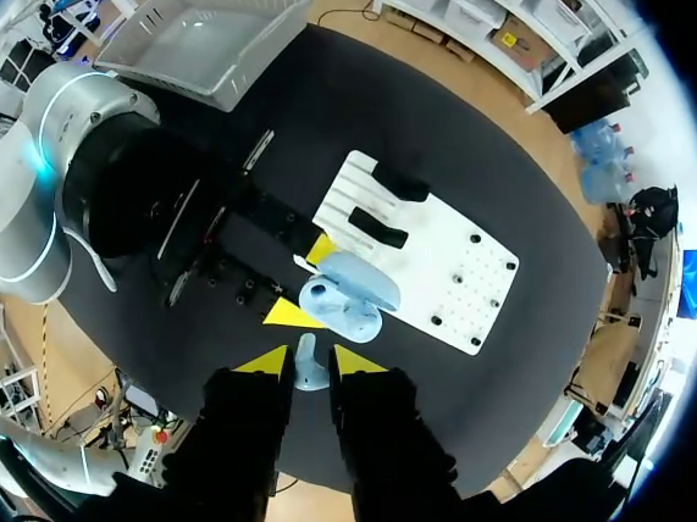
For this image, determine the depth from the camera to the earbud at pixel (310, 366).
9.7 centimetres
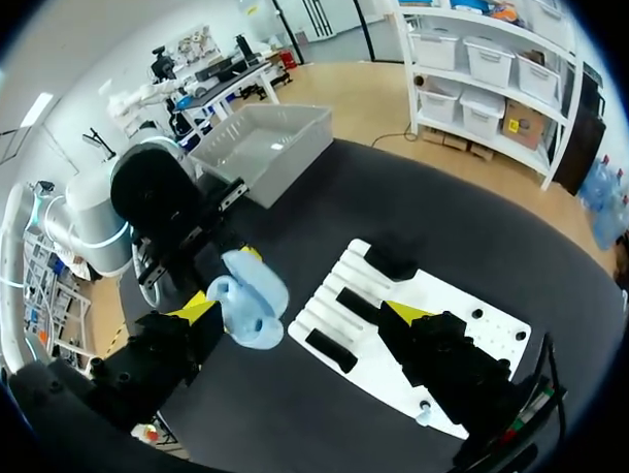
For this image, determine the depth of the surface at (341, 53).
261.1 centimetres
